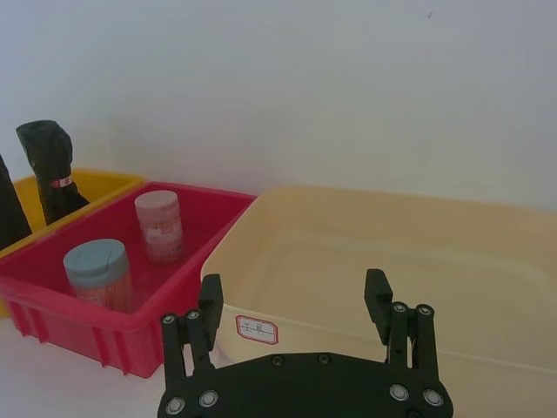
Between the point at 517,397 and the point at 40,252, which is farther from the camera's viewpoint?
the point at 40,252

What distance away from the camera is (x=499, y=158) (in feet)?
1.243

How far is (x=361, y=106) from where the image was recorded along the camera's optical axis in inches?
15.71

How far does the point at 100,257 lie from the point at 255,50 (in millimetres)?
285

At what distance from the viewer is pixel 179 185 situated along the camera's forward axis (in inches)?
18.97

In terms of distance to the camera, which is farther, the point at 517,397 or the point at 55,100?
the point at 55,100

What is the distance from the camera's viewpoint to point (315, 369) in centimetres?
11.0

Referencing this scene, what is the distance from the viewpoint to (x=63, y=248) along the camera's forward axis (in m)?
0.364

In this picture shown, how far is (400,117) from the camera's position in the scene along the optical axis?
0.391 metres

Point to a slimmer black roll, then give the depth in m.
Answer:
[48,165], 0.415 m

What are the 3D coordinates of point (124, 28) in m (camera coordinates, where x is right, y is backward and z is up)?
(-0.201, -0.435, 0.232)

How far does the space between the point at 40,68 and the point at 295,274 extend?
1.553 feet

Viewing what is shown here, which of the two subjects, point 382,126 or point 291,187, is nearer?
point 382,126

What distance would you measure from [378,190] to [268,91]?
0.610ft

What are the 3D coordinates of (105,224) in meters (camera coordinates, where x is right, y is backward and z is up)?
(-0.212, -0.413, -0.019)

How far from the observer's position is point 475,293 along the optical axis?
14.64 inches

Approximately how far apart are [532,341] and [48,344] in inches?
17.55

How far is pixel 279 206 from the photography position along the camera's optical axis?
45.3 cm
